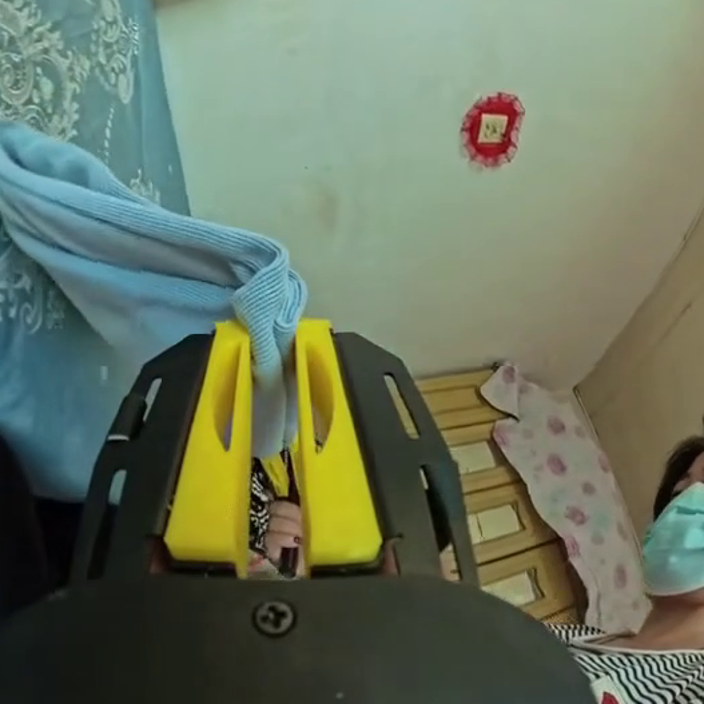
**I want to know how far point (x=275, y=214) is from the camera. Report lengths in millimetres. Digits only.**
1501

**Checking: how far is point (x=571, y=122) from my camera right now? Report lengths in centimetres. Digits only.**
139.5

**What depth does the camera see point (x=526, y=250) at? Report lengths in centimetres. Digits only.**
197.8

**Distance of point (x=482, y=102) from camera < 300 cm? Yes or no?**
Yes.

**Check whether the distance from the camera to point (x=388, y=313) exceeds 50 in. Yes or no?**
Yes.

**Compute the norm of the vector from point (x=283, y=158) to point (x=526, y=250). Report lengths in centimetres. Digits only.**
142.5

